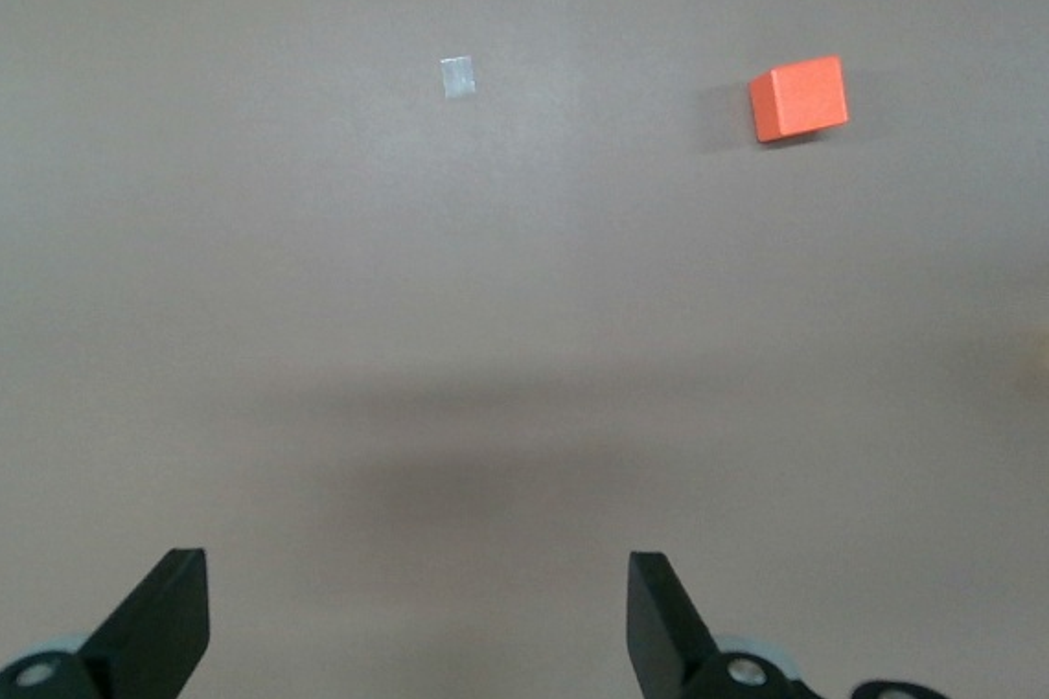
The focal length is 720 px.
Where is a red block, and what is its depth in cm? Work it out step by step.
Position in the image: (797, 96)
Edge pixels: (791, 65), (805, 132)
Span in the image = √((805 - 791)² + (132 - 65)²) = 68 px
True span ≈ 4.9 cm
Depth = focal length · true span / span in the image = 720 · 4.9 / 68 = 51.9 cm
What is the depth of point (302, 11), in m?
0.564
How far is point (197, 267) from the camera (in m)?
0.589
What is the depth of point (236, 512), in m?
0.611
